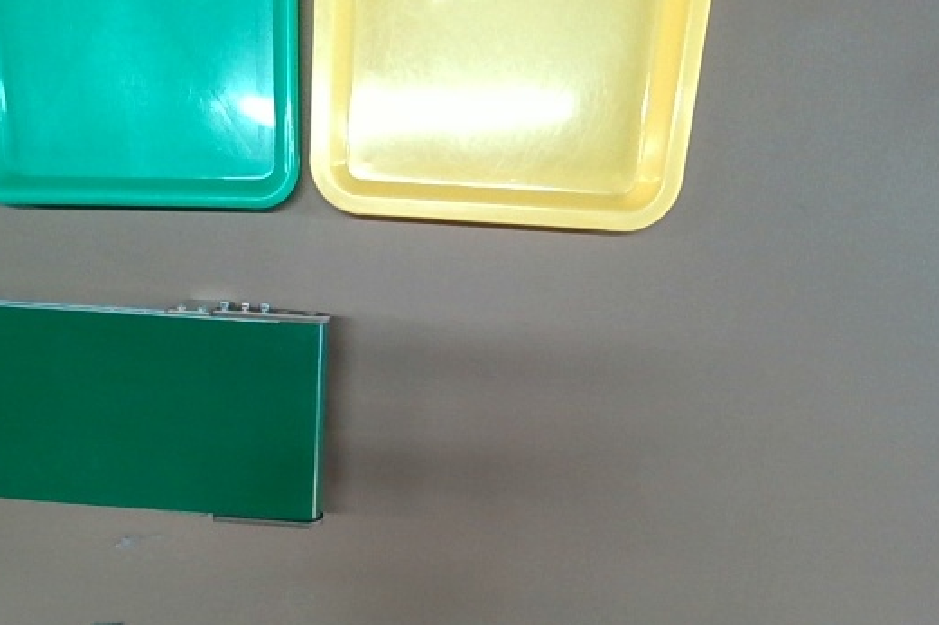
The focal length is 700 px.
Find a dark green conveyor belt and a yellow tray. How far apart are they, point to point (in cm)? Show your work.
Dark green conveyor belt: at (56, 400), depth ~ 50.9 cm
Yellow tray: at (508, 85), depth ~ 50.3 cm
Gap across the image ~ 40.0 cm
Depth gap = 50.9 - 50.3 = 0.6 cm
Distance = sqrt(gap across the image**2 + depth gap**2) = sqrt(40.0**2 + 0.6**2) = 40.0 cm
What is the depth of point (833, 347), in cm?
54.0
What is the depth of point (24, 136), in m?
0.531
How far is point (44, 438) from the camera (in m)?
0.516
